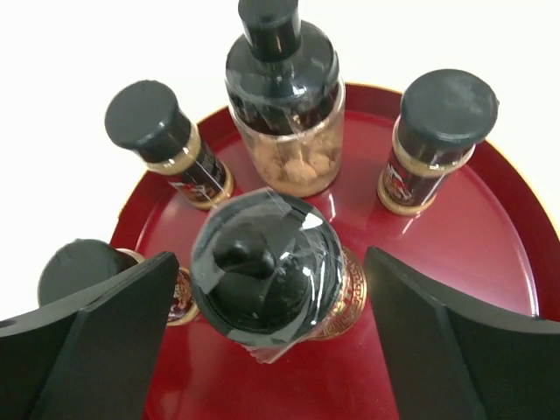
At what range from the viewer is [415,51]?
284mm

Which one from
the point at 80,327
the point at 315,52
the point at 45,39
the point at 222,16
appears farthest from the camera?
the point at 45,39

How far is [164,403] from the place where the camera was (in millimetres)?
230

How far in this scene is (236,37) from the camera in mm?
319

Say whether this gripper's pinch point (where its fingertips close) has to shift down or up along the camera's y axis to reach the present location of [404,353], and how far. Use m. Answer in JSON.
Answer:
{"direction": "down", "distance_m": 0.024}

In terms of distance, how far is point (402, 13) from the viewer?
0.298 metres

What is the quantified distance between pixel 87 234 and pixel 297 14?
241 mm

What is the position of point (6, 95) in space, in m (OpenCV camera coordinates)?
(-0.279, -0.119, 0.345)

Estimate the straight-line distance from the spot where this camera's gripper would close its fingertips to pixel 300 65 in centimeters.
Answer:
8.7

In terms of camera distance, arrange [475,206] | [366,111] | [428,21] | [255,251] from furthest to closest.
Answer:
[428,21] > [366,111] > [475,206] > [255,251]

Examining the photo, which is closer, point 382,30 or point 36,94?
point 382,30

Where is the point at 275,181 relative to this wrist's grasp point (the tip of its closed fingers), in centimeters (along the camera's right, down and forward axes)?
(0.1, -4.1, 9.3)

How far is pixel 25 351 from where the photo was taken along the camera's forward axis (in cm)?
6.3

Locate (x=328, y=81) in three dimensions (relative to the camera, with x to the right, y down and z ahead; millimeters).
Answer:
(22, -62, 161)

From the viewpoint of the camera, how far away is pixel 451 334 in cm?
7.4

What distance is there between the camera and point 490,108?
0.477 ft

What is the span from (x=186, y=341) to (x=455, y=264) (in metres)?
0.191

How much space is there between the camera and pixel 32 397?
0.214 feet

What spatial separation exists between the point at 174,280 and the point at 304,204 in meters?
0.065

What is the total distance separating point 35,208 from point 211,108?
177 millimetres

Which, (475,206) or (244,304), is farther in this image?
(475,206)

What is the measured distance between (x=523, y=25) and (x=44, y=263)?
1.433 feet

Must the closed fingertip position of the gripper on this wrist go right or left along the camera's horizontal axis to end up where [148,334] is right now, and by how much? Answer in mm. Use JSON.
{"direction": "left", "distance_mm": 41}

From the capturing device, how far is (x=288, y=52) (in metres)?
0.149

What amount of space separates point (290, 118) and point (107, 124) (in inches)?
3.75

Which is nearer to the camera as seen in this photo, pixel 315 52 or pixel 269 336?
pixel 269 336

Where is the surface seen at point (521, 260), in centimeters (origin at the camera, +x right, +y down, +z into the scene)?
(15.5, 3.0, 22.0)
